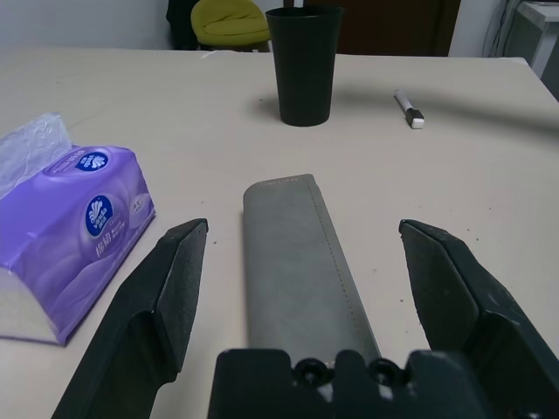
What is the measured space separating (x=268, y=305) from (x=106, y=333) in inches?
4.73

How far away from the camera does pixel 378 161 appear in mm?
348

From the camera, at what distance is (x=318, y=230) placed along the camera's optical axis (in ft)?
0.746

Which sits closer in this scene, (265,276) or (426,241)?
(426,241)

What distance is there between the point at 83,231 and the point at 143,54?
759 millimetres

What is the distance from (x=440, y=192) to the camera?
29.5 cm

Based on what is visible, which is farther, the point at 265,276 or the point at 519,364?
the point at 265,276

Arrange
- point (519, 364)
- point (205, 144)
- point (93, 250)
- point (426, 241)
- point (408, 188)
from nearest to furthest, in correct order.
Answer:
1. point (519, 364)
2. point (426, 241)
3. point (93, 250)
4. point (408, 188)
5. point (205, 144)

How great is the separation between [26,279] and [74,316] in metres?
0.043

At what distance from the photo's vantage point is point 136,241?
0.267 meters

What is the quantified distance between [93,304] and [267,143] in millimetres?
245

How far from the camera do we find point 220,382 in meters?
0.058

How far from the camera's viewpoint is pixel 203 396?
0.166 m

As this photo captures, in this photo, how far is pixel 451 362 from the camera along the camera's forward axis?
0.060 metres

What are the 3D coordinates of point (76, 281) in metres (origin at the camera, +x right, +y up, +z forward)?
(-0.119, -0.041, 0.201)

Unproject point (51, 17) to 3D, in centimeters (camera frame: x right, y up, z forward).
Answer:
(-88.9, 75.7, 133.6)

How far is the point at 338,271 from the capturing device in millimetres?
198

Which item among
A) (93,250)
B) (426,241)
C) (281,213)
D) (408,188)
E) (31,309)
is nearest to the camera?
(426,241)

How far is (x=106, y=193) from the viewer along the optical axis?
0.225 metres

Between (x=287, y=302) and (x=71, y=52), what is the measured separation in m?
1.013

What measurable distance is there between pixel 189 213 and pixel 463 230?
216 mm

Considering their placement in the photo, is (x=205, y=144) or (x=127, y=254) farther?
(x=205, y=144)

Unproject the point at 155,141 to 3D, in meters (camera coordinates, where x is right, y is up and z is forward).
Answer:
(-0.148, 0.083, 0.412)
